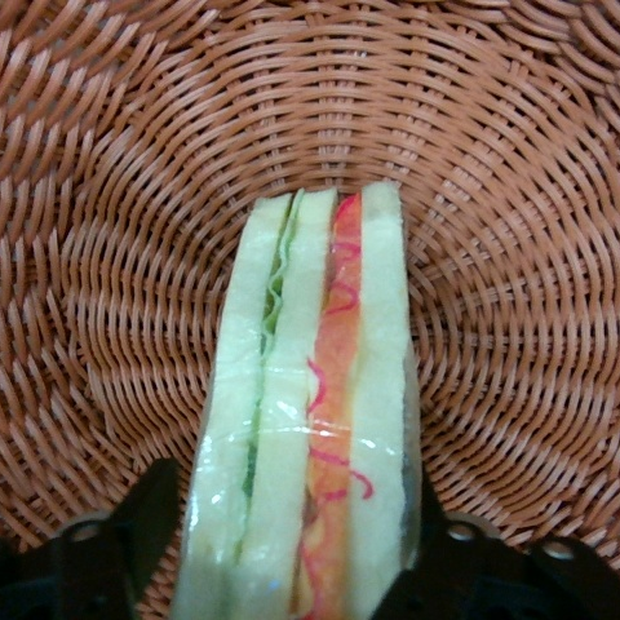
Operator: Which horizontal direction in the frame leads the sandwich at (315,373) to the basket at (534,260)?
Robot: Right.
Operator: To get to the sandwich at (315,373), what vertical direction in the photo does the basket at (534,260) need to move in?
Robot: Down.
